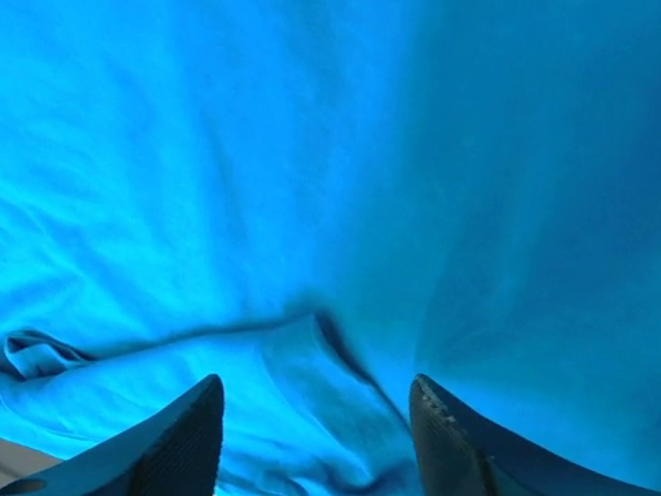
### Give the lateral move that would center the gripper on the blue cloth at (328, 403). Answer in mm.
Right by 3 mm

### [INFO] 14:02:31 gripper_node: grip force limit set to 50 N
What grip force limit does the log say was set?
The log says the grip force limit was set to 50 N.

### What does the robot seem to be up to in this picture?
It seems to be handling a piece of fabric, perhaps to fold or spread it.

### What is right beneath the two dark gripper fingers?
Blue cloth

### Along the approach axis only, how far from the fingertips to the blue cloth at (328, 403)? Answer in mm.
6 mm

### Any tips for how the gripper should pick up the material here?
Pinch it gently at a raised fold or edge and lift slowly so it doesn't bunch up.

